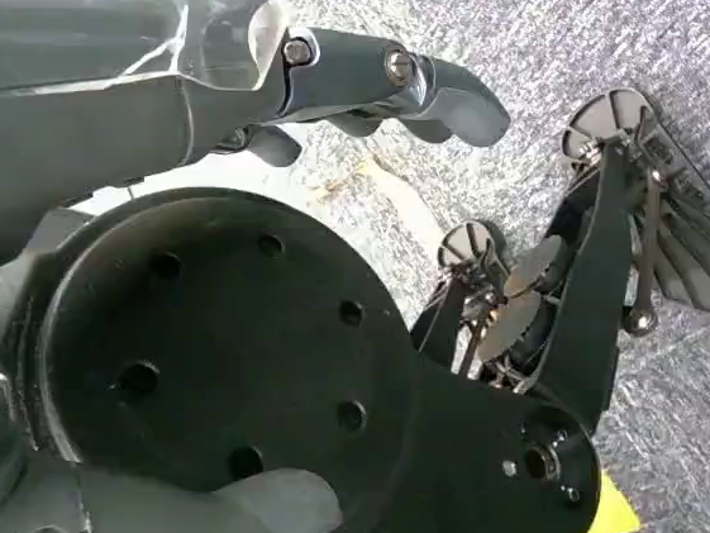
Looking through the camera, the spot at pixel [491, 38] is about 69.2 centimeters away.
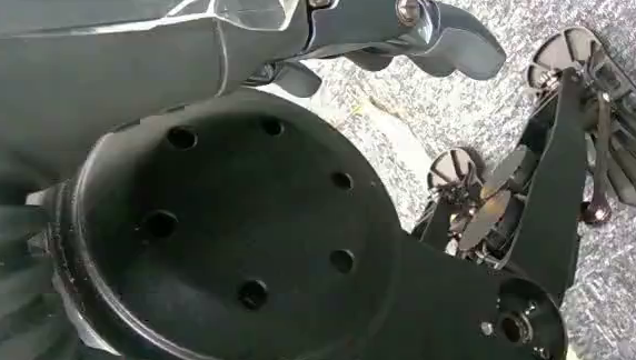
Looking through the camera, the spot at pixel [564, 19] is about 58.1 centimeters away.
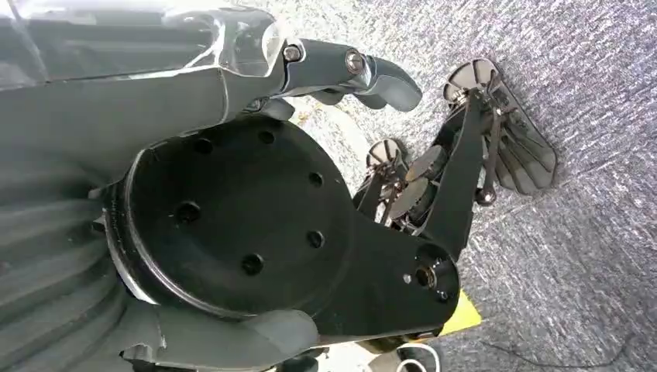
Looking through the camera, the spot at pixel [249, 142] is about 16.2 centimeters away.
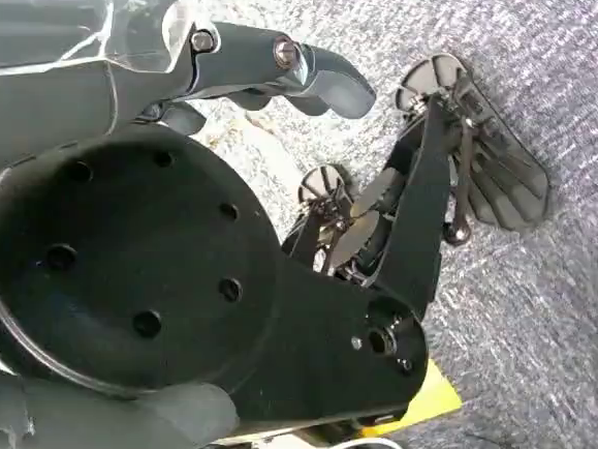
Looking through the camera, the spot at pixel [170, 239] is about 15.3 centimeters away.
